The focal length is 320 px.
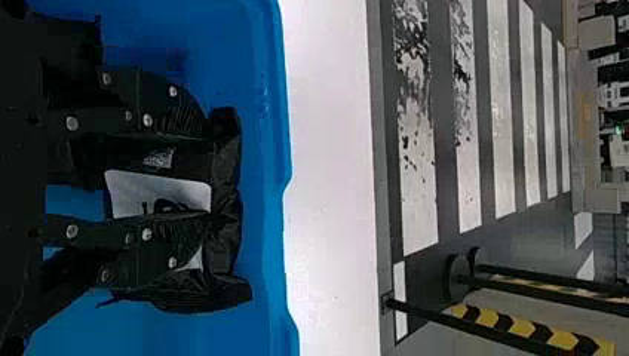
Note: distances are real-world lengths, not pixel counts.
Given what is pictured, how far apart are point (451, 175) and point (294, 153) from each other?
213.6 cm

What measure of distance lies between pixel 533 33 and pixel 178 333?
4.760 m

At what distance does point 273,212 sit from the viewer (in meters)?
0.187

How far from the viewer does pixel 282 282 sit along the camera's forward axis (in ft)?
0.621

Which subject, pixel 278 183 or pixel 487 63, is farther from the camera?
pixel 487 63

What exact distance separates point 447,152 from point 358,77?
199.7 centimetres

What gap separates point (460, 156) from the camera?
230.1 cm

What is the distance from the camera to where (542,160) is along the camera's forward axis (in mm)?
3884

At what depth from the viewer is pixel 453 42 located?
2257 millimetres

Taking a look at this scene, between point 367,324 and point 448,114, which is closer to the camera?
point 367,324

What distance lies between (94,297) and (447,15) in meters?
2.551

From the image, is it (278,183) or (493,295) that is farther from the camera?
(493,295)

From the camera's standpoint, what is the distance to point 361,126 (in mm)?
348

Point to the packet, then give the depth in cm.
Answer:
(226, 162), 18.8 cm

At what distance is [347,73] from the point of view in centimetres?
33.7

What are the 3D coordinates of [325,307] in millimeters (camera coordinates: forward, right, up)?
(304, 10, -125)

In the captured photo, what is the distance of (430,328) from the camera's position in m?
1.944

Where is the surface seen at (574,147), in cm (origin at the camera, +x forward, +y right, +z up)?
(526.2, 430.2, 48.4)
